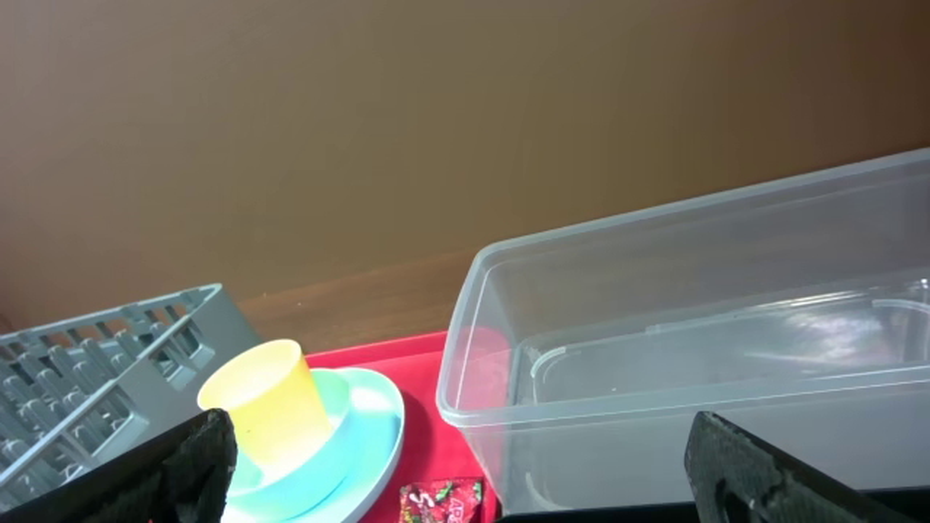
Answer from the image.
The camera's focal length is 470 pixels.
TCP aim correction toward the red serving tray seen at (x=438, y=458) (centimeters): 2 to the left, then 19 down
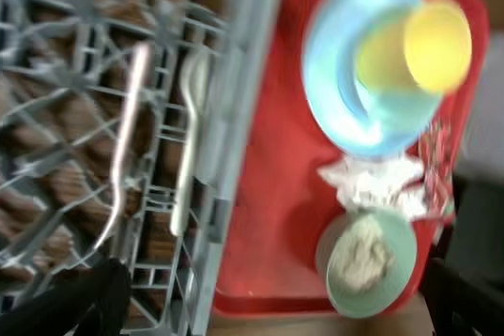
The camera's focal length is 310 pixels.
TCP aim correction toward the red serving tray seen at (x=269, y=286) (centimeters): 1 to the left, then 19 down
